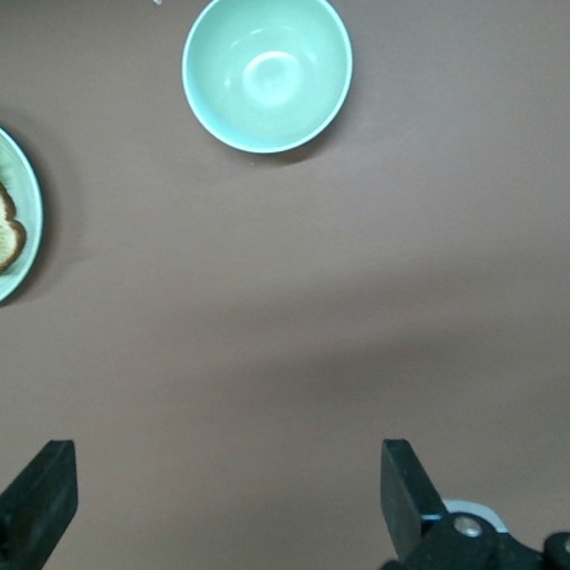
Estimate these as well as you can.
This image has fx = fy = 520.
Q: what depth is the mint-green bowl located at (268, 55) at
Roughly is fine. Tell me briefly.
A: Roughly 443 mm.
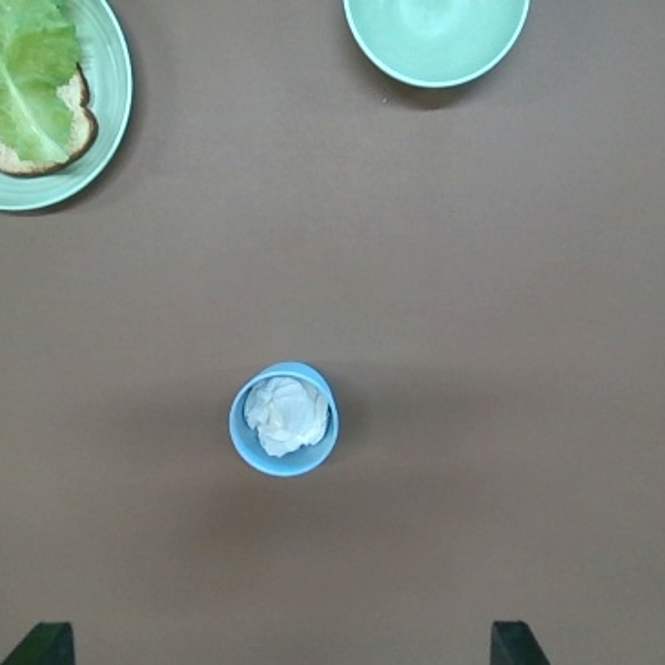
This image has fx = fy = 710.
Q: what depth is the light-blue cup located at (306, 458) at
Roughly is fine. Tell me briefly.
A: Roughly 545 mm.
